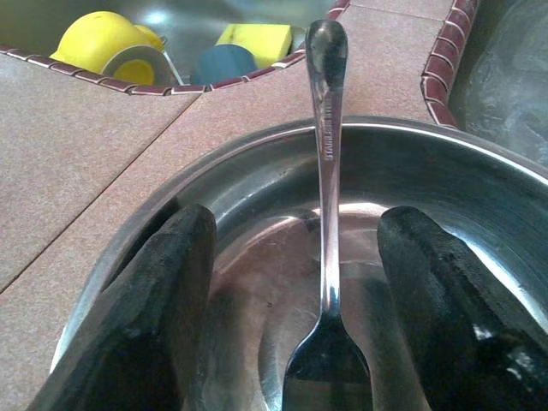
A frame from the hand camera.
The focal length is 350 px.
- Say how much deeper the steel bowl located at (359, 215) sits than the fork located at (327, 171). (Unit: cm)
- roughly 2.2 centimeters
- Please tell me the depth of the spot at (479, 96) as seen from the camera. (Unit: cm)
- roughly 32.1 centimeters
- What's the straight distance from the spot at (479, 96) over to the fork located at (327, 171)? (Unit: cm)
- roughly 28.6 centimeters
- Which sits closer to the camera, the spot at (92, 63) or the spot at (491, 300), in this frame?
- the spot at (491, 300)
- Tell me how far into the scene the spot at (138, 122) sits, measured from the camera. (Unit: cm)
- roughly 17.1 centimeters
